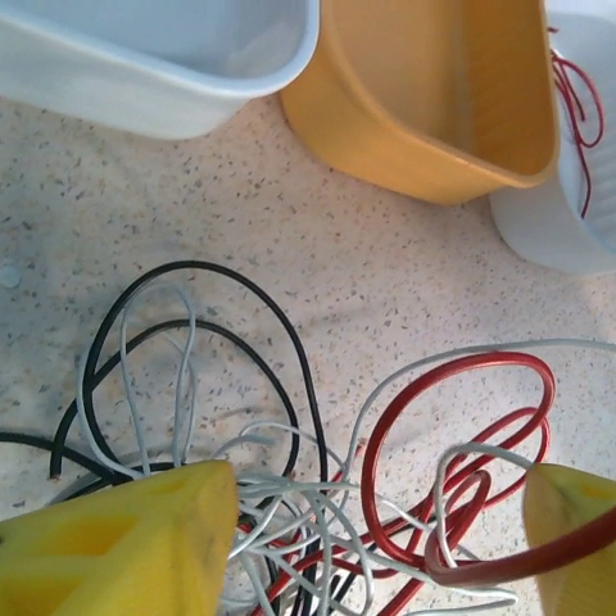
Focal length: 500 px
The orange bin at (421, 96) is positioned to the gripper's right.
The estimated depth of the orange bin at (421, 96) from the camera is thirty-two centimetres.
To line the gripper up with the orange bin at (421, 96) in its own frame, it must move five centimetres up.
